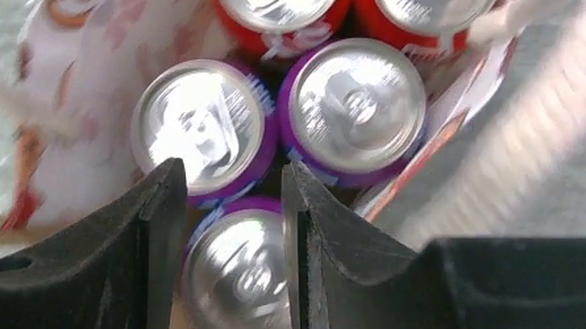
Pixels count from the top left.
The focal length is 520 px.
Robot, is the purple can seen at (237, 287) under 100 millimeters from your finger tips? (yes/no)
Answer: Yes.
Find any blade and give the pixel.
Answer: No blade in view, so I can't say.
